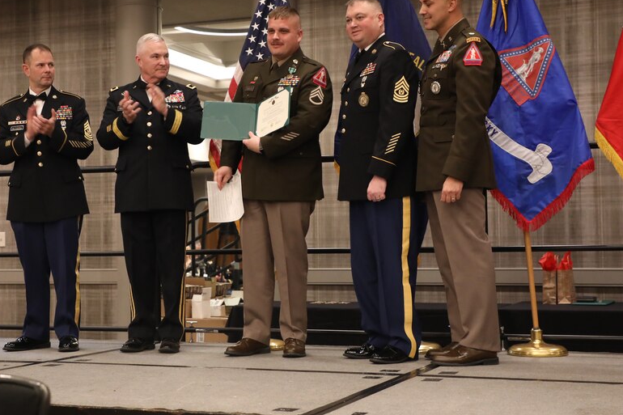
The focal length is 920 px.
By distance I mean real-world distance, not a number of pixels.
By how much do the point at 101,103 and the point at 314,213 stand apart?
2.03 meters

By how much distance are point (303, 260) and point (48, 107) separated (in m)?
1.43

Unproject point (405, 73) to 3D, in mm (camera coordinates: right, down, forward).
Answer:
(376, -538, 3680)

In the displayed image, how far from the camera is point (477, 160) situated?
352 cm

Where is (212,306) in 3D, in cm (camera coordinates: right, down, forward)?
(-79, 78, 725)

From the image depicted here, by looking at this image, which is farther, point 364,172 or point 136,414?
point 364,172

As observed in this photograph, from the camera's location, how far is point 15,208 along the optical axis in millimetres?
4248

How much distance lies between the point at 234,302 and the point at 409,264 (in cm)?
424

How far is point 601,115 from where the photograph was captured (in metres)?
3.95

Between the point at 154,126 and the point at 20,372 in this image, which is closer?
the point at 20,372

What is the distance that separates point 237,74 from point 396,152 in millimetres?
1214

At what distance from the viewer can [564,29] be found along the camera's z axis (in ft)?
20.6

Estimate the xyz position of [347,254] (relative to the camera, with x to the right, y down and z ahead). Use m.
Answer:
(0.26, 0.34, 6.64)

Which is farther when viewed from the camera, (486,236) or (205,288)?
(205,288)

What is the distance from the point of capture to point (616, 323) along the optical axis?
5.08 metres

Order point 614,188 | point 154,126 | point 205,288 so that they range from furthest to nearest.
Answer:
point 205,288
point 614,188
point 154,126

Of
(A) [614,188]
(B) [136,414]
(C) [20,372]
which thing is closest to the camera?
(B) [136,414]

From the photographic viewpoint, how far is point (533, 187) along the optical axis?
13.0ft

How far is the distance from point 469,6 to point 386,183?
131 inches

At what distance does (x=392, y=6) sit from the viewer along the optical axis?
14.1ft

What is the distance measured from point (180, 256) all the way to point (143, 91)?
776 mm

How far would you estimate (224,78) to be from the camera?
30.6 feet

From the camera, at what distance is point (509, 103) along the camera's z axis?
3.98 m
